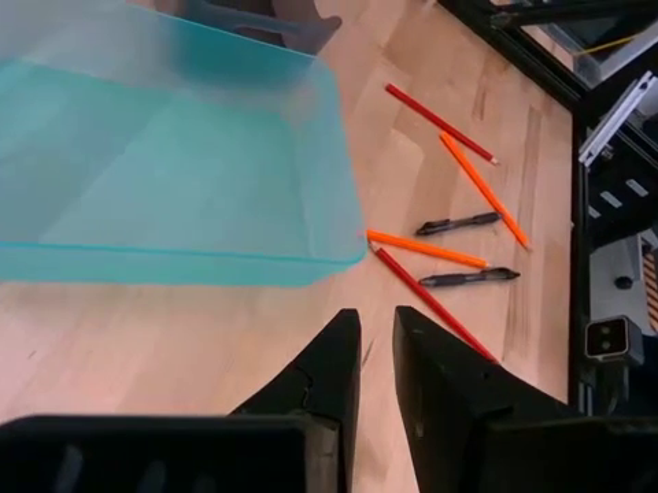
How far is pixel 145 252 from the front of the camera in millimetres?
237

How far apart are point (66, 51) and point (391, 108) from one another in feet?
1.042

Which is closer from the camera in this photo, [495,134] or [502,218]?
[502,218]

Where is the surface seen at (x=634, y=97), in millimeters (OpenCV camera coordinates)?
(453, -221, 656)

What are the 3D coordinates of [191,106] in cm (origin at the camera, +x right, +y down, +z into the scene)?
(-11.7, -11.9, 37.4)

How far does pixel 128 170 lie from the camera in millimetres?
325

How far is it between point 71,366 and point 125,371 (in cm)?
3.0

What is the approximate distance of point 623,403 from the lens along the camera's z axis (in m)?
0.426

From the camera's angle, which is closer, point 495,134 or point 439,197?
point 439,197

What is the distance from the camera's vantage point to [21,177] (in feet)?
0.942

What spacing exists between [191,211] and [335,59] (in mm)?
261

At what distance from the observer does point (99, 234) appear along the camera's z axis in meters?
0.297

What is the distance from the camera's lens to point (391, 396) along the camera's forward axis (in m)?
0.353

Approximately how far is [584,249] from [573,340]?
14.3cm

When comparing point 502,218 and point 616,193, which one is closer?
point 502,218

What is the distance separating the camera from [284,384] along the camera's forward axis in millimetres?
67

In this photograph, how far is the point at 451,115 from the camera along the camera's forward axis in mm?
556

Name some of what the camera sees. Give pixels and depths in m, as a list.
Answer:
- teal bin (132,151): 0.332 m
